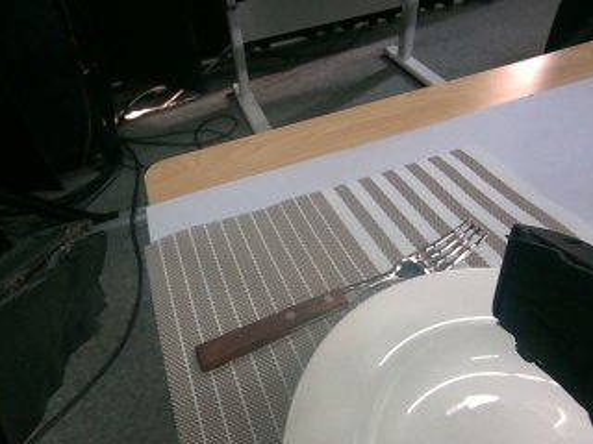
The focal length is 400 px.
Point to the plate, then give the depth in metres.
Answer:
[423, 369], 0.211 metres

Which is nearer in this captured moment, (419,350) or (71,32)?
(419,350)

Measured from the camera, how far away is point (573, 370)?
0.077 m

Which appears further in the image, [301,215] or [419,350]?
[301,215]

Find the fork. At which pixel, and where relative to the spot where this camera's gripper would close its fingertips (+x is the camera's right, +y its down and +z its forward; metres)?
[330, 302], offset (0.021, 0.044, 0.141)

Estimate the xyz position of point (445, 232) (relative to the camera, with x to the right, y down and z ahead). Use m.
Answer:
(0.106, 0.007, 0.300)

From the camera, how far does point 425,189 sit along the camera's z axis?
0.333 meters

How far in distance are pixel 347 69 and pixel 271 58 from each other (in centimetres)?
38.2

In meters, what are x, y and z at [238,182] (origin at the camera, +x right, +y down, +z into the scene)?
(-0.052, -0.035, 0.353)

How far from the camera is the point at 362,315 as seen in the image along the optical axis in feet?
0.711

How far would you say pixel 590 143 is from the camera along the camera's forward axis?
14.37 inches

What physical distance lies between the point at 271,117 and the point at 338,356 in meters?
1.422

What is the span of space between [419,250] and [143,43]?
1.517m

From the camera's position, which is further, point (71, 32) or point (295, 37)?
point (295, 37)

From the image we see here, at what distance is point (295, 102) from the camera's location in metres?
1.612

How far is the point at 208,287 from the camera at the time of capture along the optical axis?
10.78 inches

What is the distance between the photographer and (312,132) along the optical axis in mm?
441

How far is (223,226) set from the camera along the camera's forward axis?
313mm

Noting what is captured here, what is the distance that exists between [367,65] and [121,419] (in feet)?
5.346
